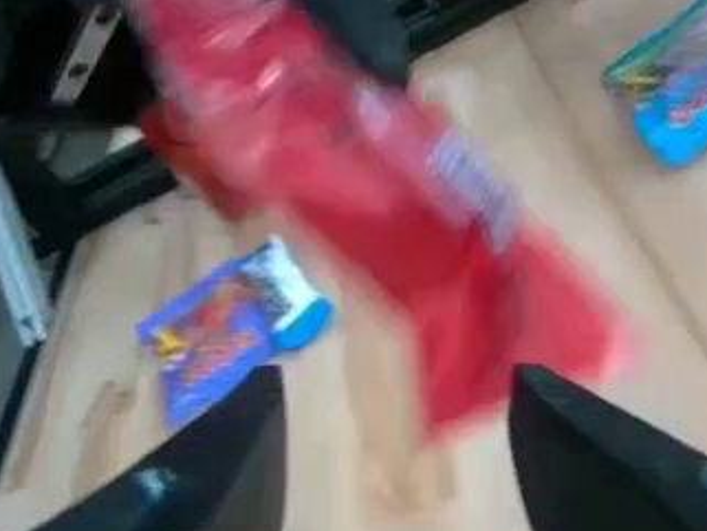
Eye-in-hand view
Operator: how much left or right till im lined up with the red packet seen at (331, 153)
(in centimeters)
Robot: left by 1.4
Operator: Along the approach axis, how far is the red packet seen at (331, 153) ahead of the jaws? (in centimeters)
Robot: 3.4
